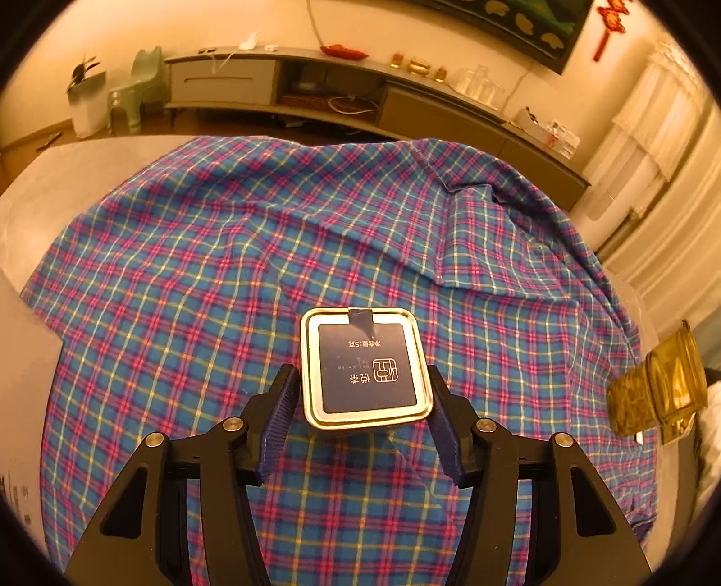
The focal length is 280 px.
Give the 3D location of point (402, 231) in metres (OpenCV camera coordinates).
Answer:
(0.036, -0.053, 0.213)

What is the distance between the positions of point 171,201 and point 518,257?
29.4cm

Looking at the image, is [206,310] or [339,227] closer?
[206,310]

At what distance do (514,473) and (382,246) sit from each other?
16.3cm

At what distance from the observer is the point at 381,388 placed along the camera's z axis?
0.095m

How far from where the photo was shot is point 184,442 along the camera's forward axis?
66 mm

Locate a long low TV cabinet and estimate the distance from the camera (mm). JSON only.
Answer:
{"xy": [361, 90], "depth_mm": 1142}

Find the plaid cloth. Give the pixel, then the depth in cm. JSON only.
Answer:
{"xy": [203, 271], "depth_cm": 15.8}

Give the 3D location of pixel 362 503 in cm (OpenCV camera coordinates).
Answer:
(0.3, 9.8, 10.7)

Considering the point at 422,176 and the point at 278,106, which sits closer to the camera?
the point at 422,176

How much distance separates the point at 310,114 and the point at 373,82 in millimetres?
411

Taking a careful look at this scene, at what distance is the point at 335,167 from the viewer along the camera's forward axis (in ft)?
0.716

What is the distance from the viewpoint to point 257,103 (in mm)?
994

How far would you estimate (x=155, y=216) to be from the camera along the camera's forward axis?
0.560 feet

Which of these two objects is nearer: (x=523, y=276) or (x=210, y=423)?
(x=210, y=423)

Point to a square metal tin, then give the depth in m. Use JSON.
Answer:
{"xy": [365, 368], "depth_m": 0.099}

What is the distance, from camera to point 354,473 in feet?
0.377

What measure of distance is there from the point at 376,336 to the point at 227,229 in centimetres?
14.0

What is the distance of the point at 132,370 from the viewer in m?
0.113

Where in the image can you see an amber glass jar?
(654, 397)

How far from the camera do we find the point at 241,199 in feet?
0.635
